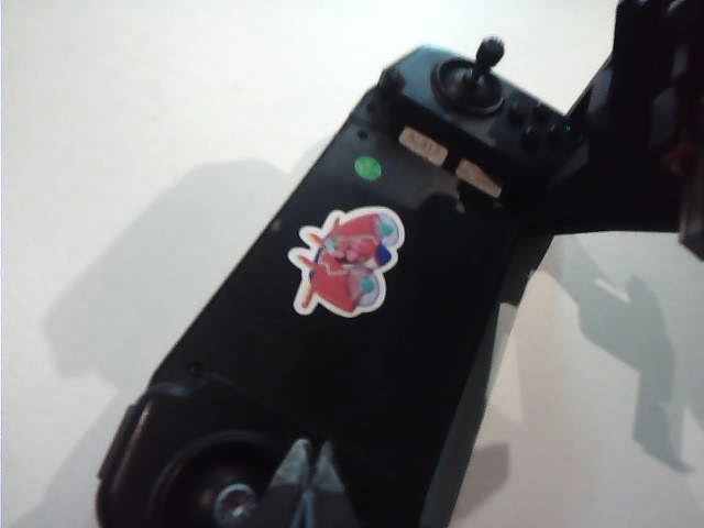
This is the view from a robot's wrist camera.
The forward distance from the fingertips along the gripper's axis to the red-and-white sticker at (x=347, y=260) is 8 cm.
